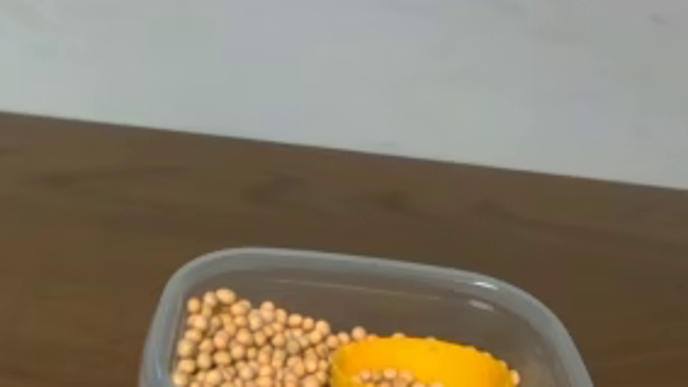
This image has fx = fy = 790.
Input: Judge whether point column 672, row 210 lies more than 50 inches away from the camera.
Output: no
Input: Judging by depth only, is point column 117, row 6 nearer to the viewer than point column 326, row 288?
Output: no
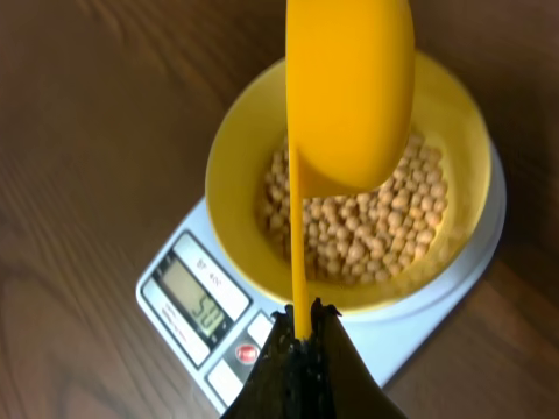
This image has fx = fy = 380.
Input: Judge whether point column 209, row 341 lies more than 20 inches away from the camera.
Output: no
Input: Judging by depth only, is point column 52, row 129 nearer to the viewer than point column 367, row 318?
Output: no
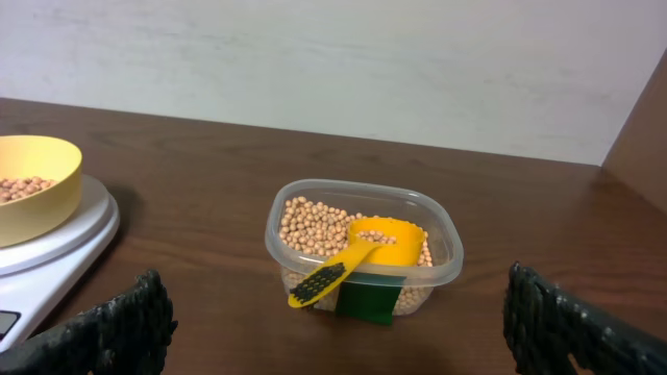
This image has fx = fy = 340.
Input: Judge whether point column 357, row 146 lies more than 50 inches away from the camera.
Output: no
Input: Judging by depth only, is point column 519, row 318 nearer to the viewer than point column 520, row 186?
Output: yes
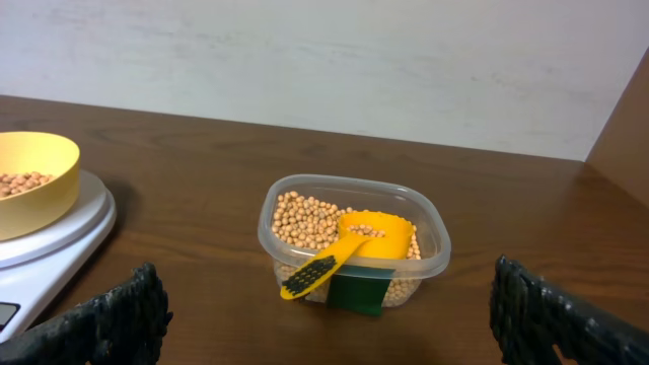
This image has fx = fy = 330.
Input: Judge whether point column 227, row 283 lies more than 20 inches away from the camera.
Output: no
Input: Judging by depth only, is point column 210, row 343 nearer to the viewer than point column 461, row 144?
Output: yes
